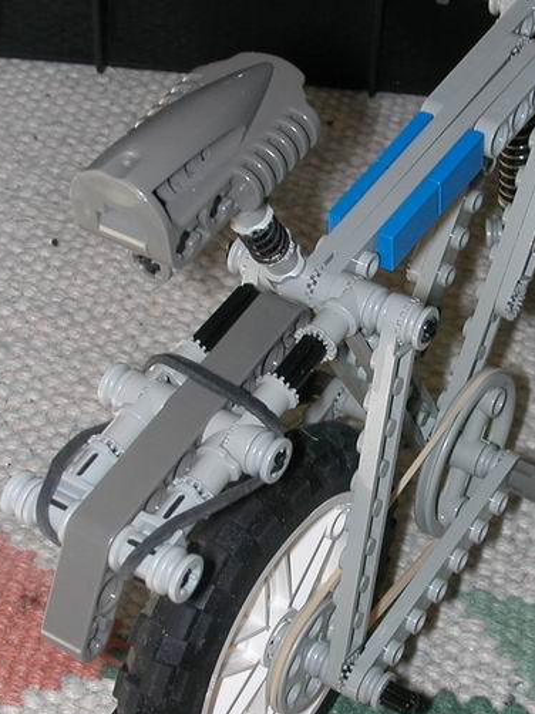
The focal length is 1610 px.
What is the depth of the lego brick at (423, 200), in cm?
28.1
